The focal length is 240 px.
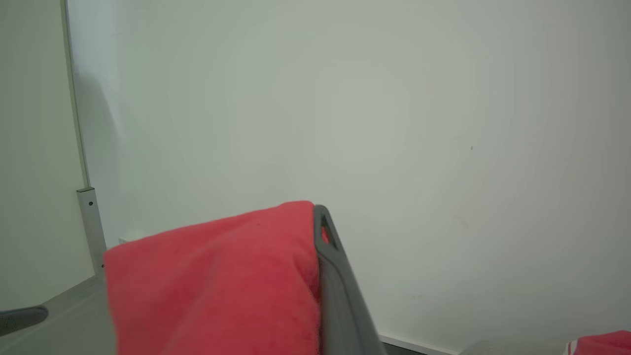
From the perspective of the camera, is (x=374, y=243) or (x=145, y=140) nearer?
(x=374, y=243)

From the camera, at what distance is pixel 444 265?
575 millimetres

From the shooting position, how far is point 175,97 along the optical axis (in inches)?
27.57

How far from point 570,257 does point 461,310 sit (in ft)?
0.853

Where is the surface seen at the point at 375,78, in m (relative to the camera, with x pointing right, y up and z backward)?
(0.130, 0.254, -0.513)

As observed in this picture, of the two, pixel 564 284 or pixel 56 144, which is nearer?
pixel 564 284

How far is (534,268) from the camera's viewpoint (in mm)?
508

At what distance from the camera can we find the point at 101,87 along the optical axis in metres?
0.789

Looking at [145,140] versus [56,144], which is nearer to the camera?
[56,144]

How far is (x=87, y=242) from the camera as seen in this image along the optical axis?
0.710 metres

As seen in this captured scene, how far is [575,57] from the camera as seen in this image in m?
0.389

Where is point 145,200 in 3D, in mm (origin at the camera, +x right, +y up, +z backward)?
(-622, -14, -870)

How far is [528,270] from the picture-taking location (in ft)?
1.684

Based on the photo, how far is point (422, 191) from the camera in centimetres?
54.4

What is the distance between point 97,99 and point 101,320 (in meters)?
0.746

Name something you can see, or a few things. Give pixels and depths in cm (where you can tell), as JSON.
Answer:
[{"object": "red-and-white garment", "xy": [598, 343]}, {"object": "plain white wall", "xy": [394, 123], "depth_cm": 52.4}, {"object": "grey metal post", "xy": [91, 226], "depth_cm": 71.3}, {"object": "soft red fabric garment", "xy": [211, 281]}]

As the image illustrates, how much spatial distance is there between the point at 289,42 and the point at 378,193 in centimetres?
40.9

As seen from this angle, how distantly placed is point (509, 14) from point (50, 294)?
1.266 m
